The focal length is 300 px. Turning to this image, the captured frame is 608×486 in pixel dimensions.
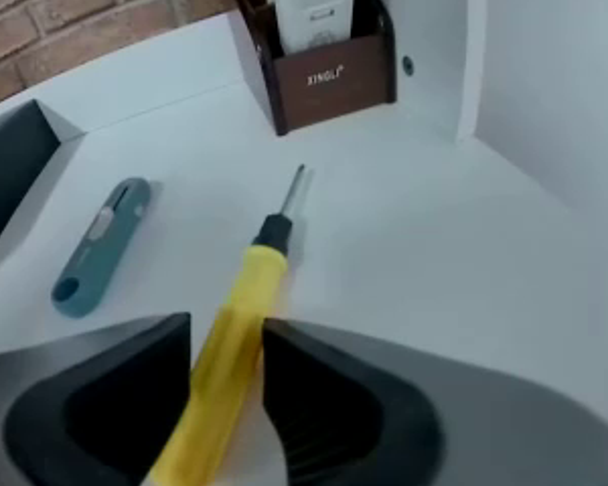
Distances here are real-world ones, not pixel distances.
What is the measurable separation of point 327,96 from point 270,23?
0.231 ft

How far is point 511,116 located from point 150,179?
0.244 metres

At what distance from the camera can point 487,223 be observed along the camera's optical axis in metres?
0.150

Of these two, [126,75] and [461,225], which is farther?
[126,75]

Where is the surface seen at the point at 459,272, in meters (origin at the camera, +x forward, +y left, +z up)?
(0.136, -0.068, -0.014)

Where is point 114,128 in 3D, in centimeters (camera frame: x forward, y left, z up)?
(29.1, 21.7, 12.7)

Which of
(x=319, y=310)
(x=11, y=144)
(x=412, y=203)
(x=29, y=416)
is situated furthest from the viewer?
(x=11, y=144)

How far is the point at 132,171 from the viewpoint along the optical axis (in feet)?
0.731

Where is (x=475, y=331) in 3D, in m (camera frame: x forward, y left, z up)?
(0.120, -0.067, -0.036)

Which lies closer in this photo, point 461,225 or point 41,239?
point 461,225

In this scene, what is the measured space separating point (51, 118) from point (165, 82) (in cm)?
15.5

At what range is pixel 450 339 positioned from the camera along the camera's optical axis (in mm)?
120

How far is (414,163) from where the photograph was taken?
7.26 inches

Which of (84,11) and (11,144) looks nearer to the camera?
(11,144)

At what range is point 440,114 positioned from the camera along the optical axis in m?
0.193

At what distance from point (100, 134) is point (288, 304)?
0.312 m

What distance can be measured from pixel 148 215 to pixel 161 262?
4.5cm

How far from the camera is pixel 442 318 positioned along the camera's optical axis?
4.92 inches

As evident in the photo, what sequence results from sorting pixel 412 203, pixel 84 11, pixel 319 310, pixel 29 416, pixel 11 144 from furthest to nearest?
pixel 84 11 > pixel 11 144 > pixel 412 203 > pixel 319 310 > pixel 29 416

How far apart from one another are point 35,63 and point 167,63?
0.215 meters

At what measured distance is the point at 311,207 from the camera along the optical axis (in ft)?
0.565

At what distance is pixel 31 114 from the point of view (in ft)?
0.774

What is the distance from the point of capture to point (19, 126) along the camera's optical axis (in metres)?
0.216
